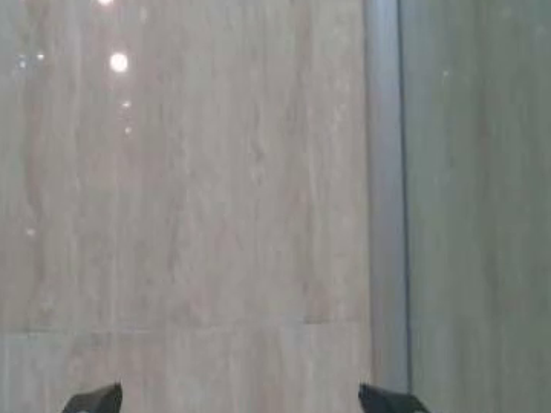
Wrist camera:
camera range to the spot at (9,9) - 57.0 centimeters
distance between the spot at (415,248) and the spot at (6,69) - 52.5 centimeters
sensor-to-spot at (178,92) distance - 61.7 centimeters
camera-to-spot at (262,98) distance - 64.6 centimeters
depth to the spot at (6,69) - 56.3 centimeters
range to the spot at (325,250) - 65.0 centimeters
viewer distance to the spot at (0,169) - 55.2 centimeters
